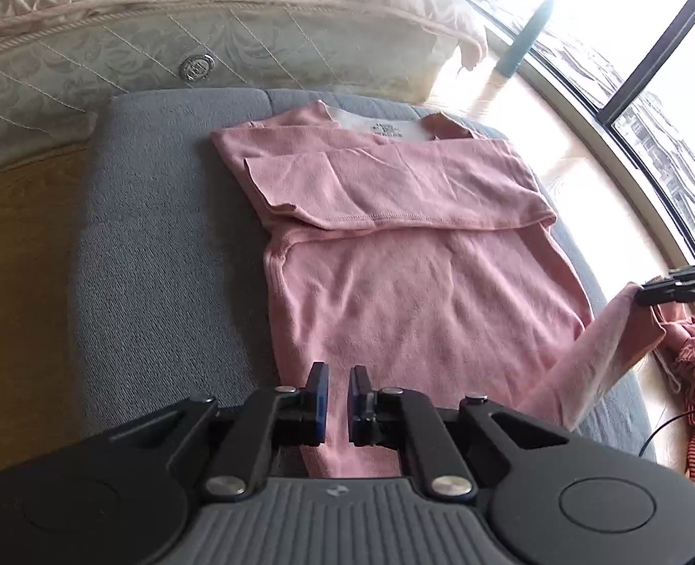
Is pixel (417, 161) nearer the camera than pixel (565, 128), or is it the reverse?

pixel (417, 161)

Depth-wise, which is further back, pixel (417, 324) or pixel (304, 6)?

pixel (304, 6)

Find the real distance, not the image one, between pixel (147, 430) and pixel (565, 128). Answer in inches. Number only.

51.9

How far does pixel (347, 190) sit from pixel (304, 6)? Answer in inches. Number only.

10.1

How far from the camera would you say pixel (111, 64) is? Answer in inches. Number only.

13.1

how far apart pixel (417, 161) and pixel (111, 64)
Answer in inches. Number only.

15.2

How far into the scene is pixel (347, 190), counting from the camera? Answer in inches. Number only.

13.6

